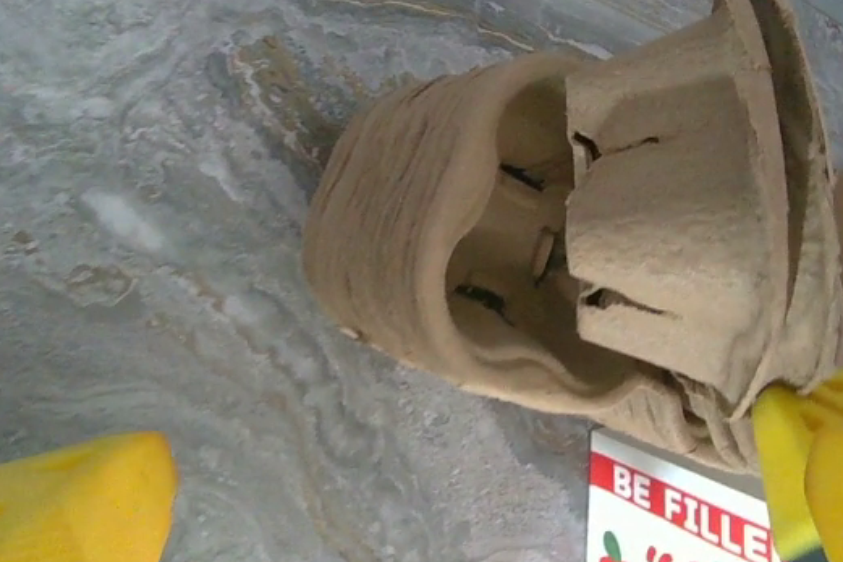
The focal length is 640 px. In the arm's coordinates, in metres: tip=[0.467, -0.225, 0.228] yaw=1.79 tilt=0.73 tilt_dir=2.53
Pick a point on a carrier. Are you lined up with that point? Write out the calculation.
Carrier: at (599, 240)
Going straight down, the gripper lands at: (215, 317)
Gap right in the picture ≈ 0.060 m
Gap up in the picture ≈ 0.033 m
Picture right, in the arm's axes = (cos(yaw), sin(yaw)) = (cos(1.79), sin(1.79)) = (-0.217, 0.976)
Picture up, in the arm's axes = (-sin(yaw), cos(yaw)) = (-0.976, -0.217)
Move = gap right × picture right + gap up × picture up = 0.060 × (-0.217, 0.976) + 0.033 × (-0.976, -0.217) = (-0.045, 0.051) m
New position = tip + move = (0.467, -0.225) + (-0.045, 0.051) = (0.422, -0.174) m
Length of the move = √((-0.045)² + 0.051²) = 0.068 m
Lined up (within 0.02 m)? 0.068 ≥ 0.02, so no
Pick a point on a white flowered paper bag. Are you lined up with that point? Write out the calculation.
White flowered paper bag: at (680, 548)
Going straight down, the gripper lands at: (215, 317)
Gap right in the picture ≈ 0.213 m
Gap up in the picture ≈ -0.126 m
Picture right, in the arm's axes = (cos(yaw), sin(yaw)) = (cos(1.79), sin(1.79)) = (-0.217, 0.976)
Picture up, in the arm's axes = (-sin(yaw), cos(yaw)) = (-0.976, -0.217)
Move = gap right × picture right + gap up × picture up = 0.213 × (-0.217, 0.976) + (-0.126) × (-0.976, -0.217) = (0.077, 0.235) m
New position = tip + move = (0.467, -0.225) + (0.077, 0.235) = (0.544, 0.010) m
Length of the move = √(0.077² + 0.235²) = 0.247 m
Lined up (within 0.02 m)? 0.247 ≥ 0.02, so no
